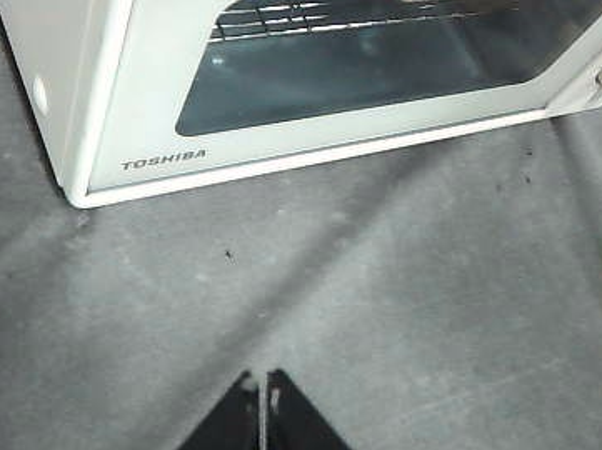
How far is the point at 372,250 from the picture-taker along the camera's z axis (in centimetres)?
42.6

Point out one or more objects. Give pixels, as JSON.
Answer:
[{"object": "thin metal wire rack", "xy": [292, 15]}]

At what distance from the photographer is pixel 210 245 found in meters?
0.391

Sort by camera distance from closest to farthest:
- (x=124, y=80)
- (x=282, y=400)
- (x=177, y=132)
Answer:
1. (x=282, y=400)
2. (x=124, y=80)
3. (x=177, y=132)

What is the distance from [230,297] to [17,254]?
105 millimetres

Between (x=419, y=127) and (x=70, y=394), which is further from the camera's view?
(x=419, y=127)

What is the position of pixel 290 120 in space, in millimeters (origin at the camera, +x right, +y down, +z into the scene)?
(-5, -50, 359)

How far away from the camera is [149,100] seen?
292 millimetres

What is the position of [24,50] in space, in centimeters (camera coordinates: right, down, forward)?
(-12.9, -8.2, 34.8)

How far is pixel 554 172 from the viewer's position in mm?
512

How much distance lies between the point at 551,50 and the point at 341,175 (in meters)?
0.137

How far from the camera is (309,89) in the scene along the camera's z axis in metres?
0.423

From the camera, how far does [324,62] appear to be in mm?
440

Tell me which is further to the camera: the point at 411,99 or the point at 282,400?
the point at 411,99

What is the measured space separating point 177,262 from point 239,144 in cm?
7.0

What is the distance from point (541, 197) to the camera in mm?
496

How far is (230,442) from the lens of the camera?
0.305ft

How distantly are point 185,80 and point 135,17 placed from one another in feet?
0.157
